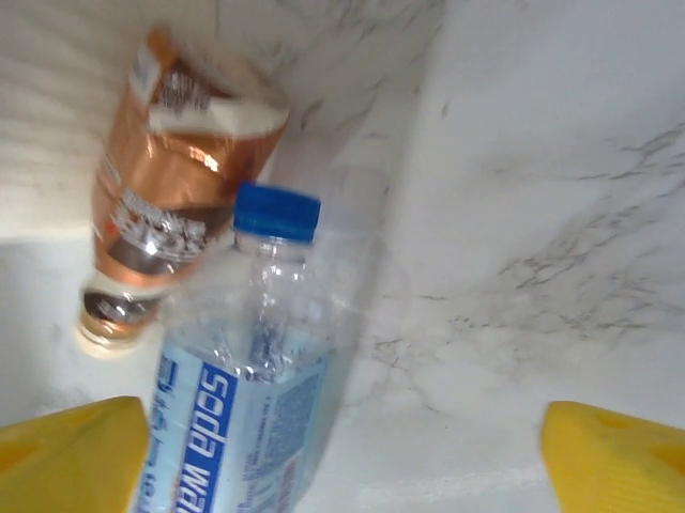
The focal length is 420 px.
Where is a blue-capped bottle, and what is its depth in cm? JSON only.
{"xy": [248, 346], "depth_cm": 15.9}
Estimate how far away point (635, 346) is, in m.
0.139
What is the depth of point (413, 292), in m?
0.171
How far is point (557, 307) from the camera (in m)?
0.149
